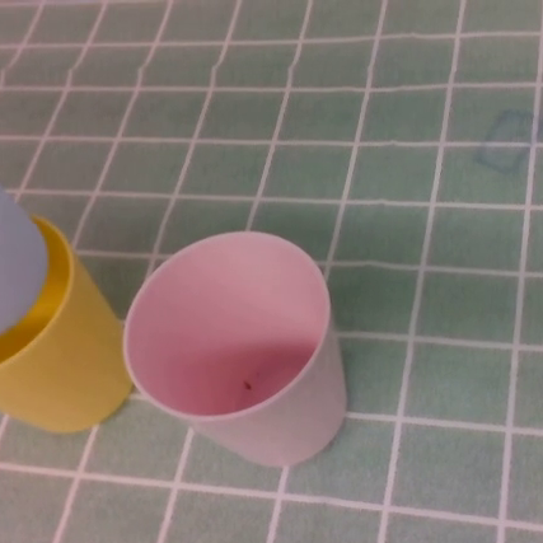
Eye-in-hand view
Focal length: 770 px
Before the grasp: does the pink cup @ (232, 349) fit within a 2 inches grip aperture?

no

